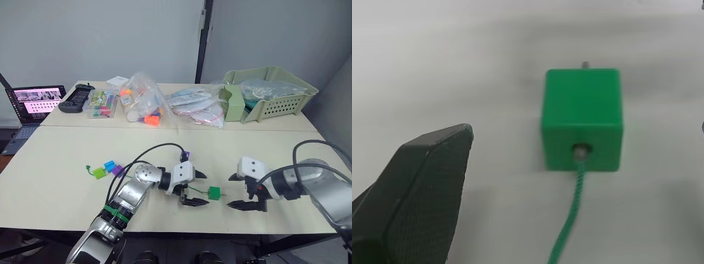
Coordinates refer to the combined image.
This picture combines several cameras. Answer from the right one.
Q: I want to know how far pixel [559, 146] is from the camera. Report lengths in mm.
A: 123 mm.
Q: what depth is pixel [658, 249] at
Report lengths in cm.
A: 10.8 cm.
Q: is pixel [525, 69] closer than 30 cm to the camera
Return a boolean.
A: True
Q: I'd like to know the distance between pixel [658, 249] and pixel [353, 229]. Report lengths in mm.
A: 88 mm.
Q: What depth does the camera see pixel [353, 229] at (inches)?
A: 2.4 in.
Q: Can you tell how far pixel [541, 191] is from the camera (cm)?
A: 13.0 cm.
